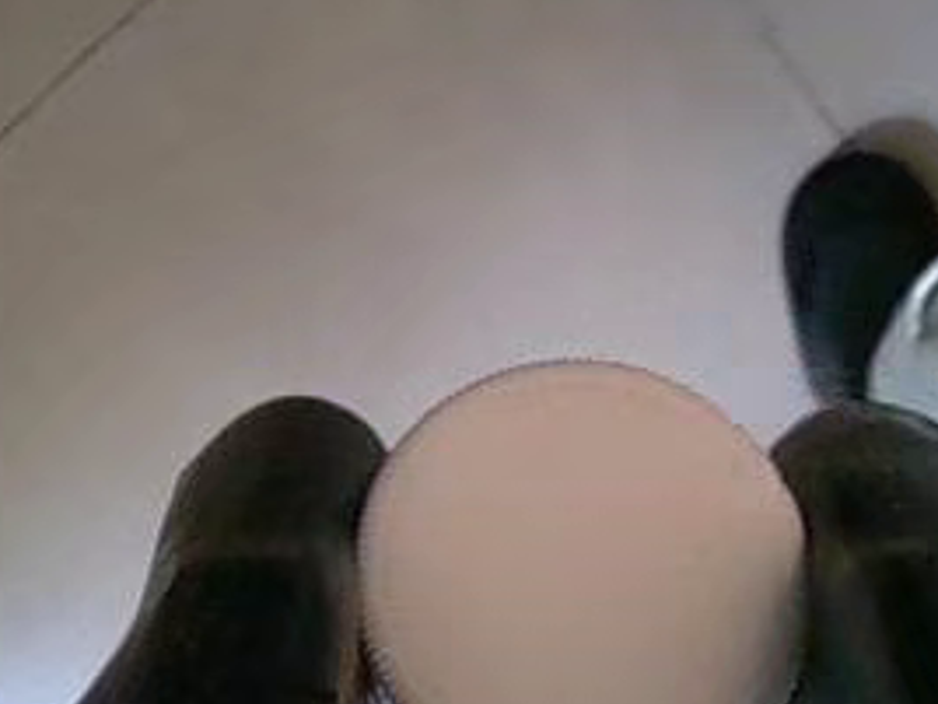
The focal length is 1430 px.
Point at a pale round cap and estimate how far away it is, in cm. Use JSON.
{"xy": [579, 544], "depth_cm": 8.3}
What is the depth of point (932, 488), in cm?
8.3
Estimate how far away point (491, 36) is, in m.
0.618
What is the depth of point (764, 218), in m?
0.618
